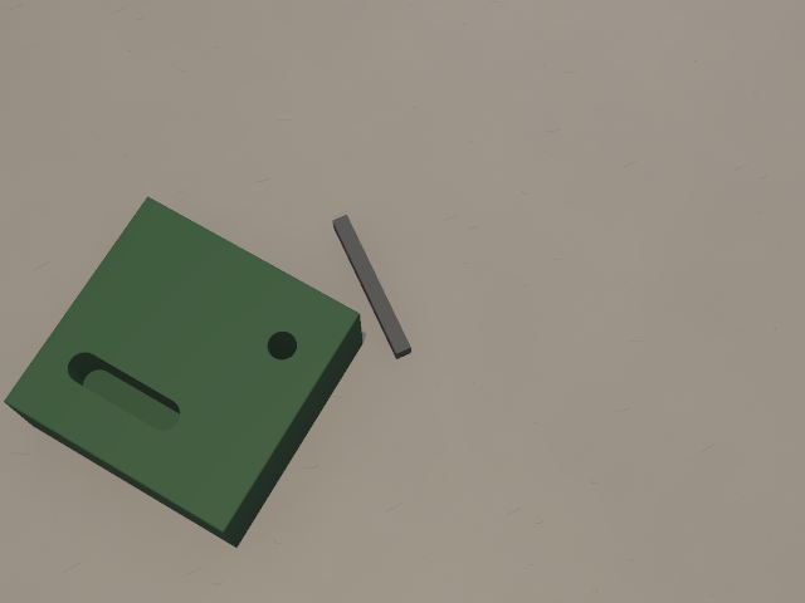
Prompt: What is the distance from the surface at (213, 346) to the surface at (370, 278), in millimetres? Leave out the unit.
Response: 97

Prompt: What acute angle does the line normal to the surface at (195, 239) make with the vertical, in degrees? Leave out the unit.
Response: 0

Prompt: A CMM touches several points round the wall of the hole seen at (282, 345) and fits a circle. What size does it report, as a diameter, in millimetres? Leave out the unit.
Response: 14

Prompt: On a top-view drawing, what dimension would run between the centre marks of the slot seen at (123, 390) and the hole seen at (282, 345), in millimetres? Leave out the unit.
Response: 78

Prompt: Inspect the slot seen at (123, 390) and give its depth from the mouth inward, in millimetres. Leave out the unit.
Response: 31

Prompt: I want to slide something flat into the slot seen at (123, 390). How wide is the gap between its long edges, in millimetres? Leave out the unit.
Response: 15

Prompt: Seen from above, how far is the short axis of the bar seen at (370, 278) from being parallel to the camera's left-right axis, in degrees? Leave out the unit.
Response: 25

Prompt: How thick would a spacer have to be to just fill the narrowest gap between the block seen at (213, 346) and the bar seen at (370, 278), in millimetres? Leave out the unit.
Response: 12

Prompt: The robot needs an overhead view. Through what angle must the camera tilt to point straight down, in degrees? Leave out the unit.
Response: 19

